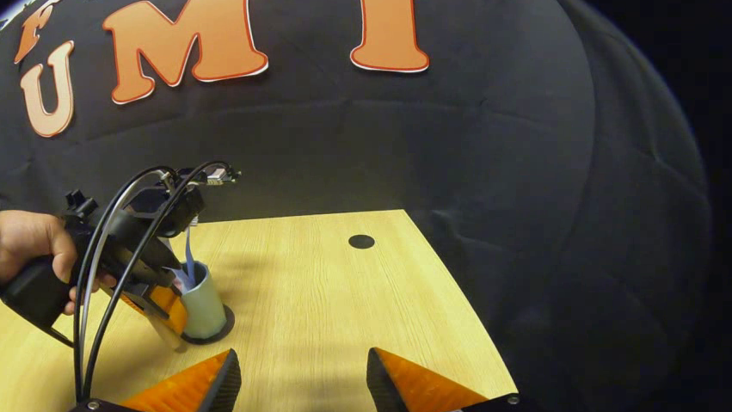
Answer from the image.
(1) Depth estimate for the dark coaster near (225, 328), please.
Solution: Around 29.5 cm.
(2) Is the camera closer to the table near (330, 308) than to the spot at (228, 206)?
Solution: Yes
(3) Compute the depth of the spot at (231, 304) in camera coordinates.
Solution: I'd say 34.1 cm.
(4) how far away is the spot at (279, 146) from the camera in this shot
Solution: Roughly 54.7 cm from the viewpoint.
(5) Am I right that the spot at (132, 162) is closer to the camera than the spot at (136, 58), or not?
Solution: No
